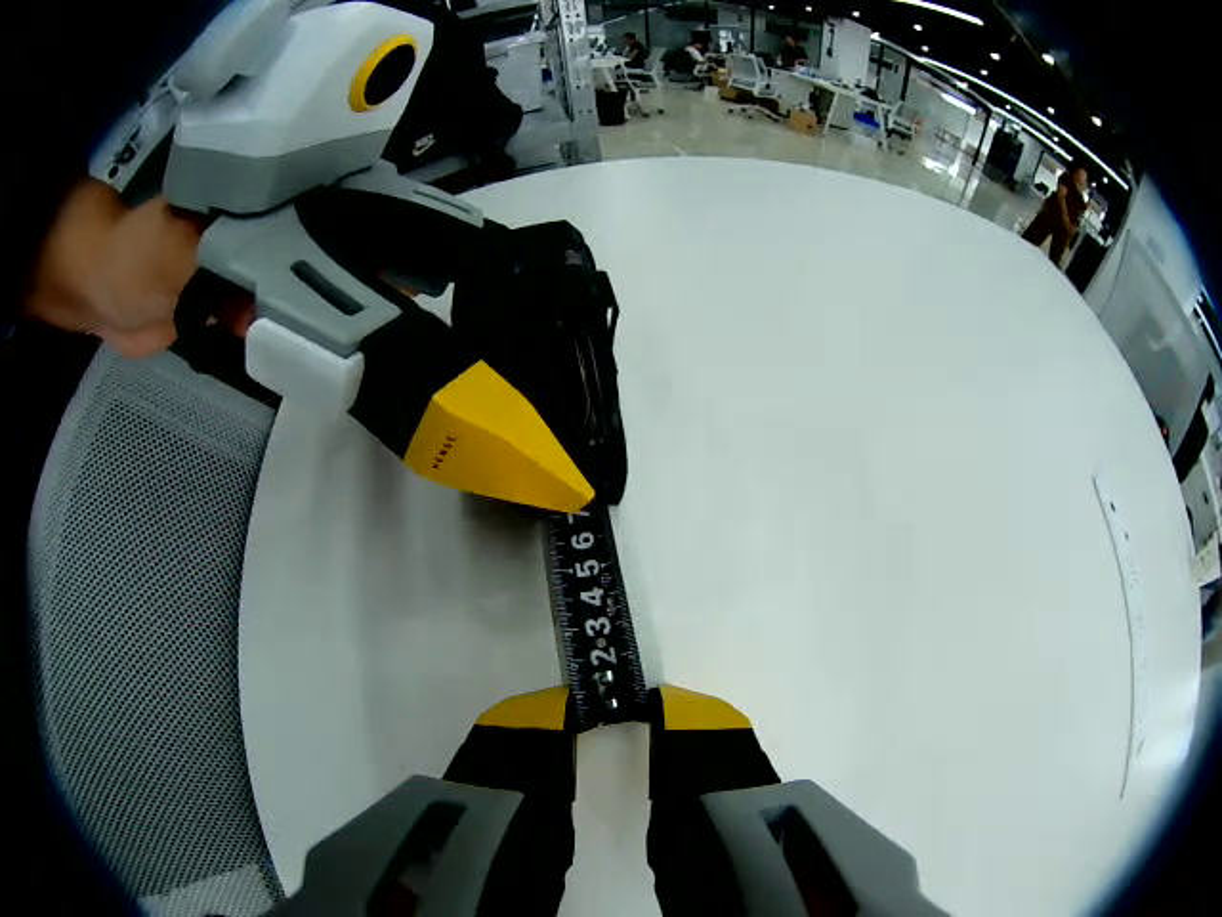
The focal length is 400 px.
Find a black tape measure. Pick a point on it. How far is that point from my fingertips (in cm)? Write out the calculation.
Where the fingertips would meet: pixel (627, 670), depth ≈ 12.5 cm
Black tape measure: pixel (600, 658), depth ≈ 10.9 cm
Forward = object depth − fingertip depth = 10.9 − 12.5 = -1.6 cm
Right of the fingertips ≈ -0.8 cm
Down from the fingertips ≈ -1.2 cm
Straight-line distance = √(forward² + right² + down²) = √((-1.6)² + (-0.8)² + (-1.2)²) = 2.2 cm
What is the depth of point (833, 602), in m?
0.132
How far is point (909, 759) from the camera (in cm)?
10.0
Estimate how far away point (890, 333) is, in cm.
18.6
